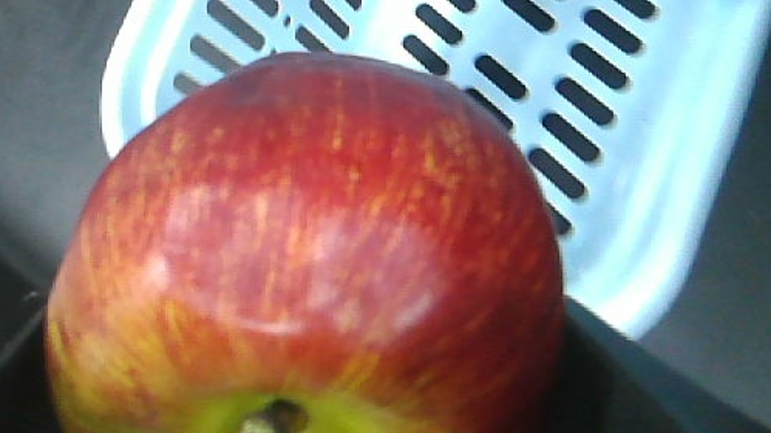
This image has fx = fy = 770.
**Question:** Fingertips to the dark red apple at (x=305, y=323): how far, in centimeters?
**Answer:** I'd put it at 4.4 centimeters.

